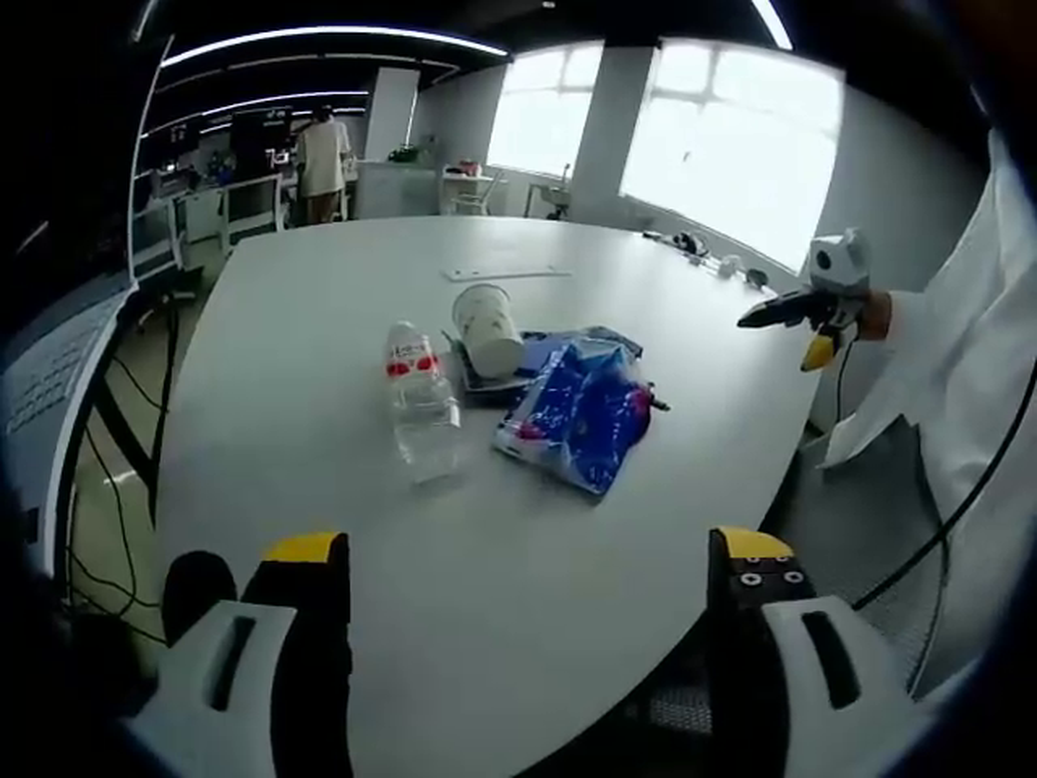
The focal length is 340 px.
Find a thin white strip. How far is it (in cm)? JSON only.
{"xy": [511, 273], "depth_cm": 65.8}
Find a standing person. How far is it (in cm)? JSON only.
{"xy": [324, 154], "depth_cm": 178.0}
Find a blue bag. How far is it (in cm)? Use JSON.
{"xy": [577, 409], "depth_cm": 29.3}
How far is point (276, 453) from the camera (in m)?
0.225
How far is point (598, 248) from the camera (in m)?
1.053
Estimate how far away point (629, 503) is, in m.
0.264
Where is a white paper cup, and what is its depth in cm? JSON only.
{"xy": [488, 333], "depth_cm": 31.5}
